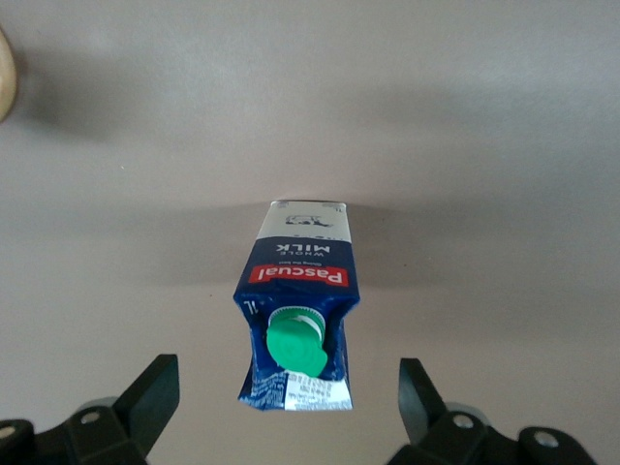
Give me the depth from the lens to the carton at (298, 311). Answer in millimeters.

198 millimeters

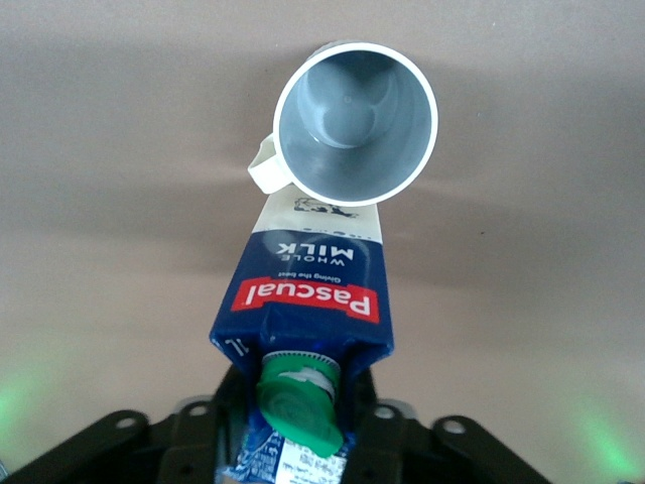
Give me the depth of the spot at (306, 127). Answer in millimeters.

277 millimeters

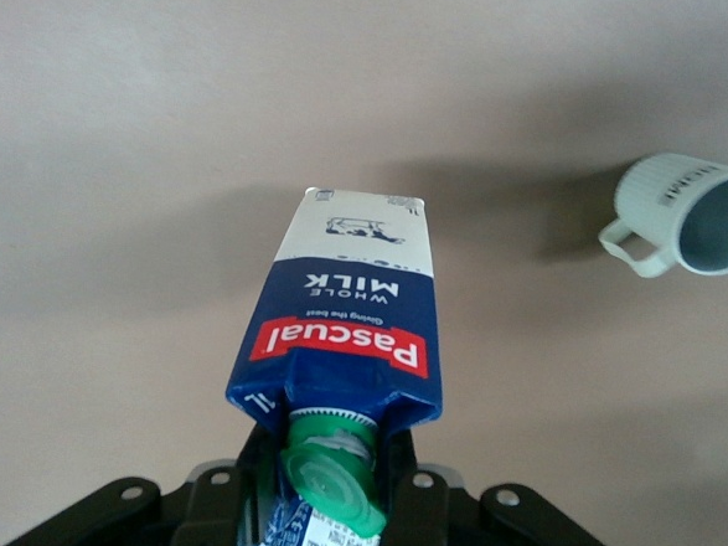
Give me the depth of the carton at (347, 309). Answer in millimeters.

165 millimeters

